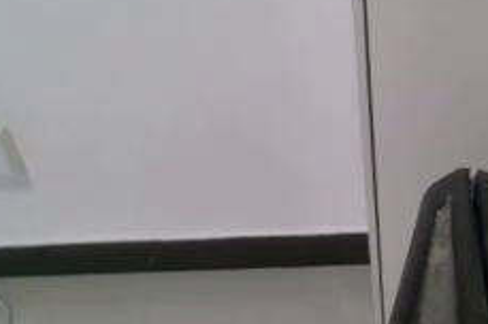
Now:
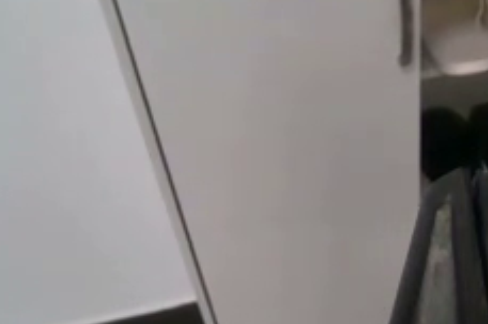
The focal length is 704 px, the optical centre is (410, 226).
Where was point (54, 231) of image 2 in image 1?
[245, 139]
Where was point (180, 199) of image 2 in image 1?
[377, 105]
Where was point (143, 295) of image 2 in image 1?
[309, 216]
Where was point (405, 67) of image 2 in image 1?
out of view
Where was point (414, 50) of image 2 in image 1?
out of view
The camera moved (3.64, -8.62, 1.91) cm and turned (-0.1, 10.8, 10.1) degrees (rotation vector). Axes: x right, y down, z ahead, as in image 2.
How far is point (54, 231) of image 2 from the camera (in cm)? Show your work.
Same point in image 1: (245, 139)
Lens distortion: small
Corrected for the turn = (245, 139) rotated by (0.1, -10.8, -10.1) degrees = (83, 176)
Disparity in y = 176 − 231 = -55 px
Pixels from centre = 176 − 226 = -50 px
Depth = (focal length × move down − pixels from centre × move ahead) ÷ disparity = (704 × (-8.62) − (-50) × 1.91) ÷ (-55) = (-6068.48 − (-95.5)) ÷ (-55) = -5972.98 ÷ (-55) = 108.6 cm
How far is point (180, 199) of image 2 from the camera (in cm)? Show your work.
Same point in image 1: (377, 105)
Lens distortion: small
Corrected for the turn = (377, 105) rotated by (0.1, -10.8, -10.1) degrees = (220, 120)
Disparity in y = 120 − 199 = -79 px
Pixels from centre = 120 − 226 = -106 px
Depth = (focal length × move down − pixels from centre × move ahead) ÷ disparity = (704 × (-8.62) − (-106) × 1.91) ÷ (-79) = (-6068.48 − (-202.46)) ÷ (-79) = -5866.02 ÷ (-79) = 74.3 cm
